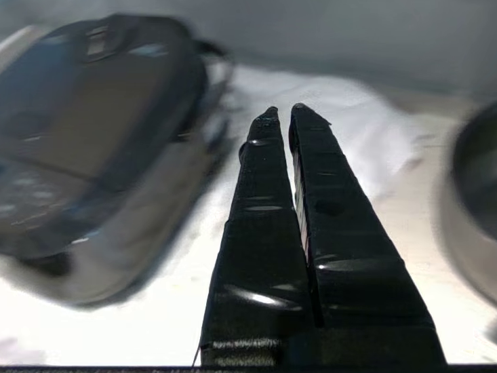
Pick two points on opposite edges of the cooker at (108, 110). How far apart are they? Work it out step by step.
Physical size ~ 33.3 cm
Opposite edges: (3, 254), (176, 19)
Apparent size = sqrt((176 - 3)**2 + (254 - 19)**2) = 292 px
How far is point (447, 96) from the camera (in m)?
0.642
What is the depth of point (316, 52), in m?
0.708
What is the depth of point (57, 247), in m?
0.406
